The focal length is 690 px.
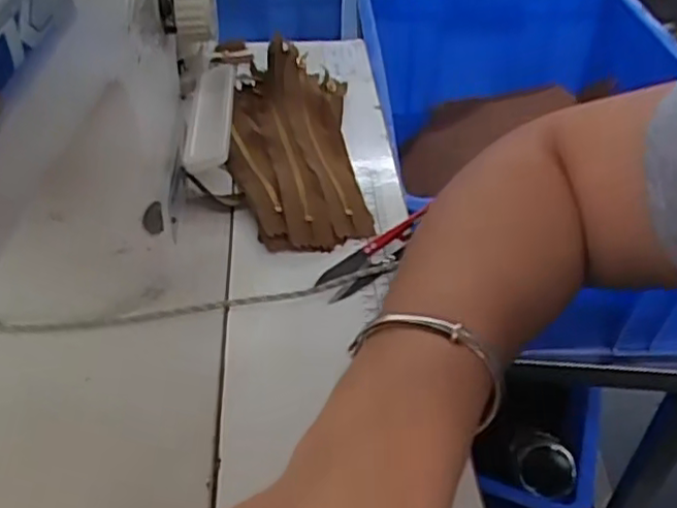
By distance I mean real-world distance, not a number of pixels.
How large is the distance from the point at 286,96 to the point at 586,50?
63.7cm

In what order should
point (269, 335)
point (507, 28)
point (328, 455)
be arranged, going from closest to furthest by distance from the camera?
point (328, 455)
point (269, 335)
point (507, 28)

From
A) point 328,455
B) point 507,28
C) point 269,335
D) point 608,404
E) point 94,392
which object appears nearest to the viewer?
point 328,455

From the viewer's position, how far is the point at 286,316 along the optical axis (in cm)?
36.9

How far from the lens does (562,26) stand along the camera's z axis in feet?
3.118

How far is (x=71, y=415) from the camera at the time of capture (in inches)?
12.41

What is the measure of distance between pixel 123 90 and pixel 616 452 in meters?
0.735

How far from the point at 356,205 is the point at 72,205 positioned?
17.9 cm

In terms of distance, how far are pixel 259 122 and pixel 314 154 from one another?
74 mm

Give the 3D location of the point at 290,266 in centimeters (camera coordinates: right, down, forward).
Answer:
(-2.8, 0.7, 39.5)

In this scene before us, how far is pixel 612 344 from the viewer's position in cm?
69.5

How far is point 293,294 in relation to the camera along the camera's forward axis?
0.373 m

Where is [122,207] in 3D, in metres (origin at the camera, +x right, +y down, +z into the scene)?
(-0.104, -0.023, 0.325)

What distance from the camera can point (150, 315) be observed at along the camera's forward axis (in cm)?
36.2

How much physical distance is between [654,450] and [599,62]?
0.528 metres

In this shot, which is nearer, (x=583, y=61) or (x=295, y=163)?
(x=295, y=163)

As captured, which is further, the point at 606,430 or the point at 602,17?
the point at 602,17

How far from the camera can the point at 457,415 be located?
23.8cm

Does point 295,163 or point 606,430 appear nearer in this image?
point 295,163

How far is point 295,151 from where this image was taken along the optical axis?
1.483 ft

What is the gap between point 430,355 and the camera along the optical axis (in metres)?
0.255

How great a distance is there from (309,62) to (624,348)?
1.381 ft

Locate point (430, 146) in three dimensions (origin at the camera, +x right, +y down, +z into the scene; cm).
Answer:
(11.6, -13.6, 87.3)
